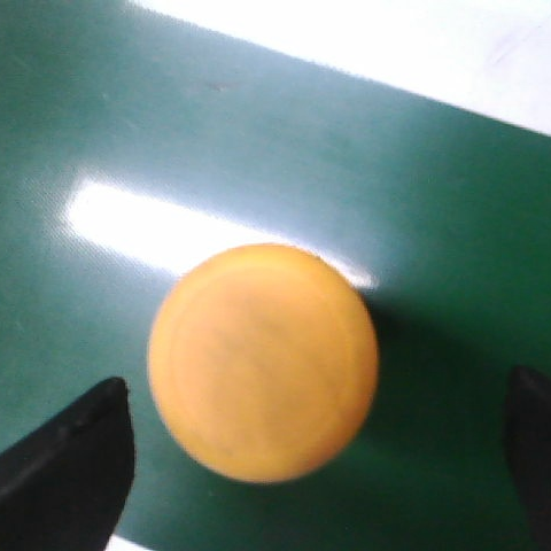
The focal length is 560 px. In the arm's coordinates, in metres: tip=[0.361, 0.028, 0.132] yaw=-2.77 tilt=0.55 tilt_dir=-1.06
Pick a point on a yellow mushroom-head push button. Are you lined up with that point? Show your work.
Yellow mushroom-head push button: at (262, 362)
Going straight down, the gripper lands at: (325, 416)
Offset right in the picture ≈ -0.011 m
Offset up in the picture ≈ 0.012 m
Picture right, in the arm's axes = (cos(yaw), sin(yaw)) = (cos(-2.77), sin(-2.77)) = (-0.932, -0.363)
Picture up, in the arm's axes = (-sin(yaw), cos(yaw)) = (0.363, -0.932)
Move = offset right × picture right + offset up × picture up = -0.011 × (-0.932, -0.363) + 0.012 × (0.363, -0.932) = (0.015, -0.007) m
New position = tip + move = (0.361, 0.028) + (0.015, -0.007) = (0.376, 0.021) m
Length of the move = √(0.015² + (-0.007)²) = 0.017 m
Lined up (within 0.02 m)? 0.017 < 0.02, so yes
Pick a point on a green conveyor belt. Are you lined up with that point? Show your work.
Green conveyor belt: at (491, 264)
Going straight down, the gripper lands at: (325, 416)
Offset right in the picture ≈ 0.045 m
Offset up in the picture ≈ 0.037 m
Picture right, in the arm's axes = (cos(yaw), sin(yaw)) = (cos(-2.77), sin(-2.77)) = (-0.932, -0.363)
Picture up, in the arm's axes = (-sin(yaw), cos(yaw)) = (0.363, -0.932)
Move = offset right × picture right + offset up × picture up = 0.045 × (-0.932, -0.363) + 0.037 × (0.363, -0.932) = (-0.029, -0.051) m
New position = tip + move = (0.361, 0.028) + (-0.029, -0.051) = (0.332, -0.023) m
Length of the move = √((-0.029)² + (-0.051)²) = 0.059 m
Lined up (within 0.02 m)? 0.059 ≥ 0.02, so no
